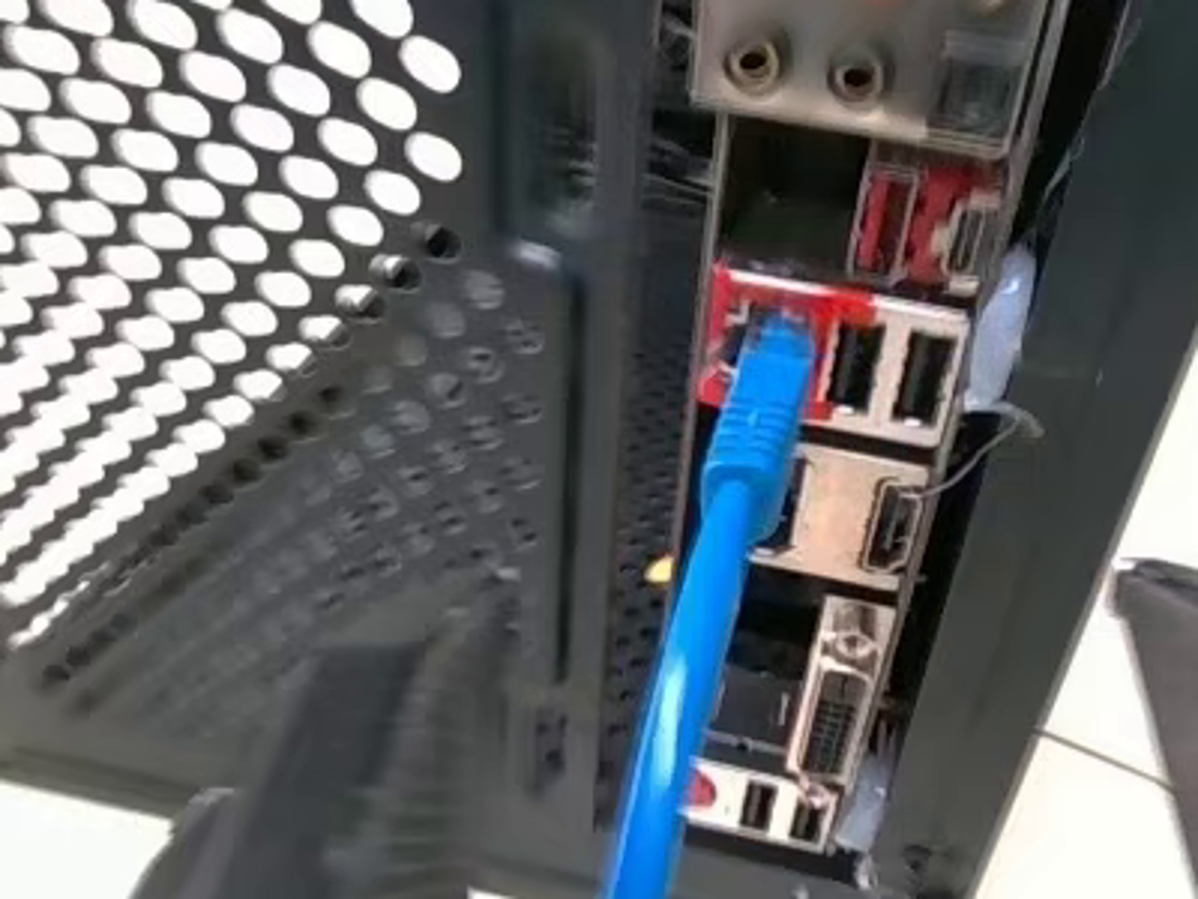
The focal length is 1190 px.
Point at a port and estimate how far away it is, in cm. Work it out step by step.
Position in the image: (929, 355)
Edges: (913, 425), (935, 337)
Size in the image = √((935 - 913)² + (425 - 337)²) = 91 px
Physical size ≈ 1.2 cm
Depth = focal length · physical size / size in the image = 1190 · 1.2 / 91 = 15.7 cm
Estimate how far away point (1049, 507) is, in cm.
15.6
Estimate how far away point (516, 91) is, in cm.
13.2
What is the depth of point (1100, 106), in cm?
12.6
